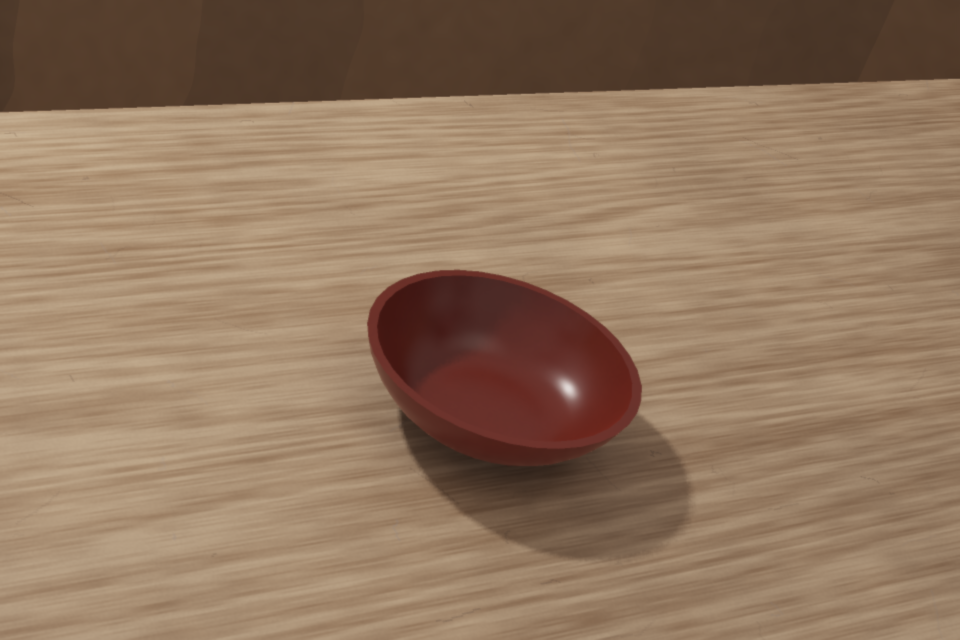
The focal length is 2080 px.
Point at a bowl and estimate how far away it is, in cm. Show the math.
Location: (501, 367)
Edges: (368, 332), (638, 409)
Size in the image = √((638 − 368)² + (409 − 332)²) = 281 px
Actual size ≈ 8.2 cm
Distance from the camera = focal length × actual size ÷ size in the image = 2080 × 8.2 ÷ 281 = 60.7 cm
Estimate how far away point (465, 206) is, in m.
0.721
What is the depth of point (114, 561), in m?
0.530
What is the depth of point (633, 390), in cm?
61.6
